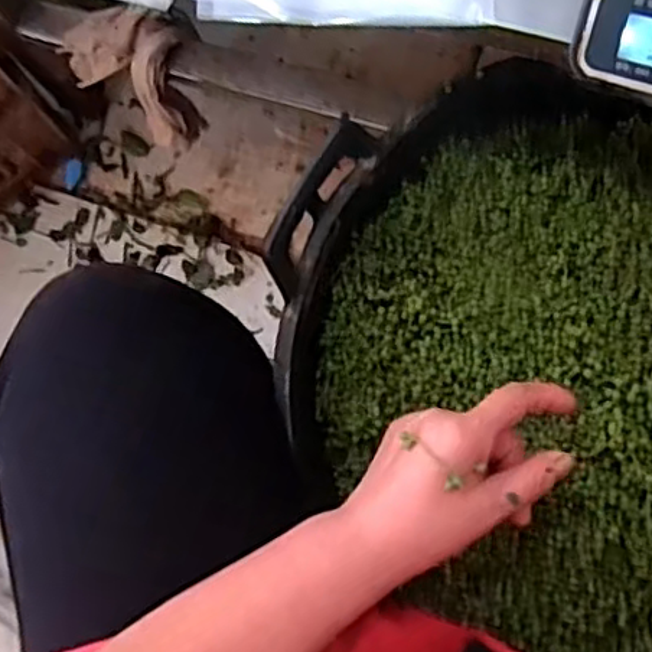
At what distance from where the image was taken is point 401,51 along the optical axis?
899 millimetres

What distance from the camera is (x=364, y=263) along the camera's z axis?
60.5 cm

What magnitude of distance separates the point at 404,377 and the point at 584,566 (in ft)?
0.533

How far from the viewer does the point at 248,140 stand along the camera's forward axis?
978 millimetres

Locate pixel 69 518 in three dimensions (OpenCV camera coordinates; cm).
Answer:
(-14.1, 10.6, 48.9)

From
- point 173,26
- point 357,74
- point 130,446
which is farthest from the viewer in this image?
point 357,74

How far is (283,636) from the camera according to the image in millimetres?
389

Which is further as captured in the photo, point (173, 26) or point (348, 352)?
point (173, 26)

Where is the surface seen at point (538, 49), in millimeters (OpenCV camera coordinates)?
(133, -173, 501)

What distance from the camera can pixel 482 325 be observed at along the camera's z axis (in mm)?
556

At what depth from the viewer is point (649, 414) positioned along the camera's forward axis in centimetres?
53.3

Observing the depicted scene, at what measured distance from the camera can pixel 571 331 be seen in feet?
1.784

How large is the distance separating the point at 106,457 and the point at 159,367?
0.194 feet

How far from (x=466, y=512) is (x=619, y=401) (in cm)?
17.6

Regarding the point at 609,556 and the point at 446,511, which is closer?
the point at 446,511

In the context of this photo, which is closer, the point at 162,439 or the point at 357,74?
the point at 162,439

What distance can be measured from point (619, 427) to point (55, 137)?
27.16 inches

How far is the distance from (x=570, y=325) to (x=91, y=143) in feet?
2.200

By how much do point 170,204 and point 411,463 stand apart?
629mm

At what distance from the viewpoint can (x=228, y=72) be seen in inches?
29.57

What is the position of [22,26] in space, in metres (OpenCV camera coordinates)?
(-0.282, -0.282, 0.793)

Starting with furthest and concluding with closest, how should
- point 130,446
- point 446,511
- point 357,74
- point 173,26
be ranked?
point 357,74, point 173,26, point 130,446, point 446,511

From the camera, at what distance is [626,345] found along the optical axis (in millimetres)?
550
